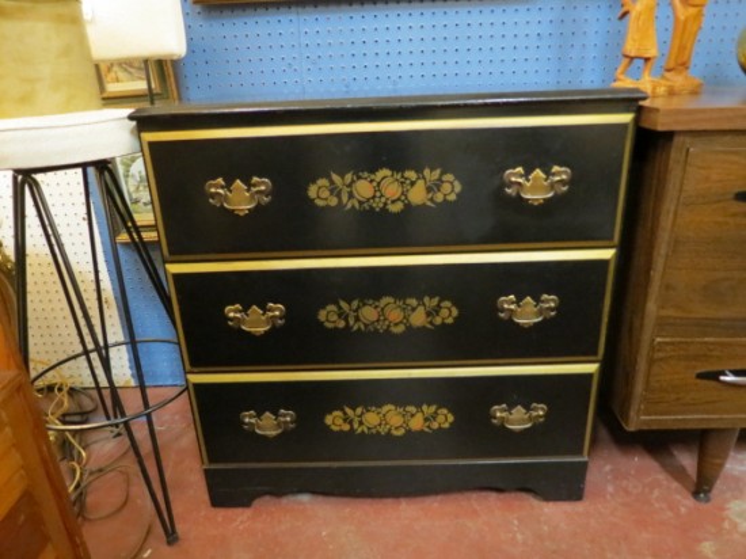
The span of the black painted chest of drawers from edge to edge is 73.2 centimetres.
At its longest, the middle drawer at (391, 311) measures roughly 72.9 centimetres.
Judging from the image, the top drawer at (389, 183) is about 74.5 centimetres long.
The maximum extent of the bottom drawer at (396, 414) is roughly 72.3 centimetres.
